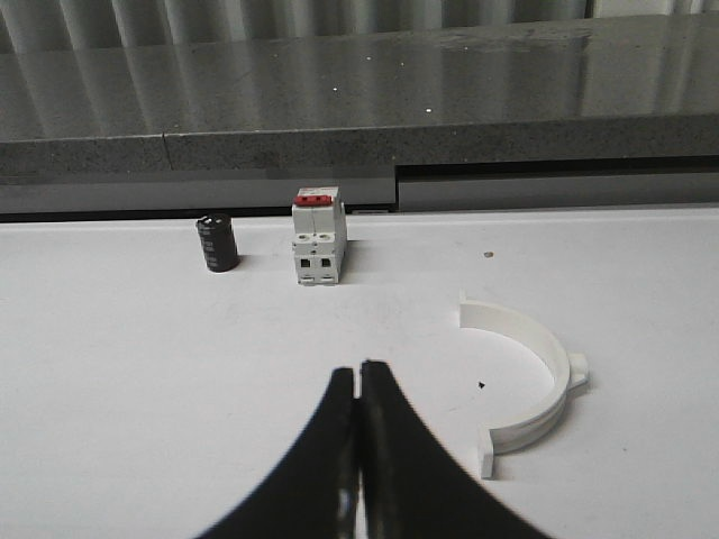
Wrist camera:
<question>How far would I have to move to get from the spot at pixel 418,239 to the spot at pixel 308,478 in a straight line in millimetres? Reply in plain English.</question>
<answer>As the crow flies, the spot at pixel 418,239 to the spot at pixel 308,478 is 464 mm.</answer>
<question>How far off is the spot at pixel 76,450 from whoever took this picture in millimetres? Reply in plain English.</question>
<answer>Looking through the camera, the spot at pixel 76,450 is about 335 mm away.</answer>
<question>The spot at pixel 283,374 and the spot at pixel 418,239: how much farther off is the second one in millimetres? Reply in plain English.</question>
<answer>Behind the spot at pixel 283,374, at a greater camera distance, sits the spot at pixel 418,239, by 150 mm.</answer>
<question>How far is the spot at pixel 628,435 from where the picture was taken in millimetres? Reply in plain English.</question>
<answer>The estimated depth of the spot at pixel 628,435 from the camera is 315 mm.</answer>
